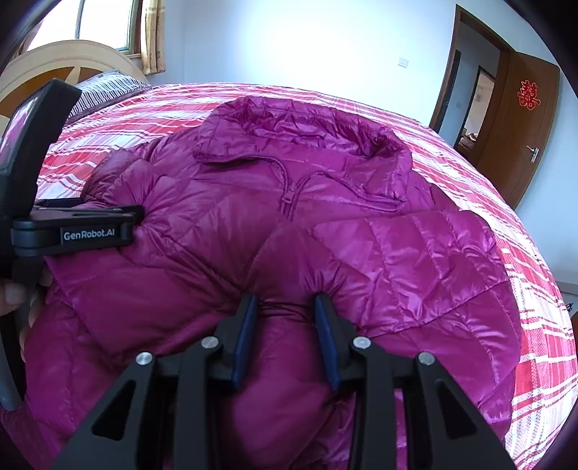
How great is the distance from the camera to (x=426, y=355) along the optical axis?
0.063 metres

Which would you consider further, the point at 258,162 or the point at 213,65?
the point at 213,65

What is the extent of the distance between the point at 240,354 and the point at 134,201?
0.169 m

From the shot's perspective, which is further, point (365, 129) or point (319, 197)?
point (365, 129)

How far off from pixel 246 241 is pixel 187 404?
9.2 centimetres

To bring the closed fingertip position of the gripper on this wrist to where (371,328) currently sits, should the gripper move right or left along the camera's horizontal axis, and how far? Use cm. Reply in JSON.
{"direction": "right", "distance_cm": 4.9}

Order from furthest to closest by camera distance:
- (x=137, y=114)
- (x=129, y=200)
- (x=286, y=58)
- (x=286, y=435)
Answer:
(x=286, y=58)
(x=137, y=114)
(x=129, y=200)
(x=286, y=435)

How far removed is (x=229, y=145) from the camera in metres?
0.191

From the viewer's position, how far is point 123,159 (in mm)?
185

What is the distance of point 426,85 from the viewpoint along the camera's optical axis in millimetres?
1280

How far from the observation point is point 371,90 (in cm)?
148.0

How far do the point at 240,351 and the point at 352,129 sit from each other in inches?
10.27

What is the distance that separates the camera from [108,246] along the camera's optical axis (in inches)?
3.99

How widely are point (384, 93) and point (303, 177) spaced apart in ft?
6.667

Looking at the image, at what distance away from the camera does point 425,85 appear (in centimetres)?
128.4

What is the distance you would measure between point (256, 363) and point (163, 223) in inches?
4.06

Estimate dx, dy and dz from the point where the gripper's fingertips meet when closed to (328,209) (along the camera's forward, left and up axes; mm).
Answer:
(43, -36, 66)

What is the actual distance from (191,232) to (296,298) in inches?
2.82

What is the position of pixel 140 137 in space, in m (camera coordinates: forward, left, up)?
(0.296, 0.251, 0.193)

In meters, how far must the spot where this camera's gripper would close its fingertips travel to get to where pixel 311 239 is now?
0.044

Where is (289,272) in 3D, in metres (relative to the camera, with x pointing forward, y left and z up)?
(0.119, -0.004, -0.014)

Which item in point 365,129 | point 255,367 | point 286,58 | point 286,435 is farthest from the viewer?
point 286,58

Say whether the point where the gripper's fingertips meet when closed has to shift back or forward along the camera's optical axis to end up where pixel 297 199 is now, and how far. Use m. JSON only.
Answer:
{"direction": "forward", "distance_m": 0.051}

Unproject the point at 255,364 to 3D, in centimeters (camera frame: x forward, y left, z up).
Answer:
(8.8, 1.2, -5.2)

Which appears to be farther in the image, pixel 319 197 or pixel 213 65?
pixel 213 65

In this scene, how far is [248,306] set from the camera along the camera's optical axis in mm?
101

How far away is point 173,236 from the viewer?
122mm
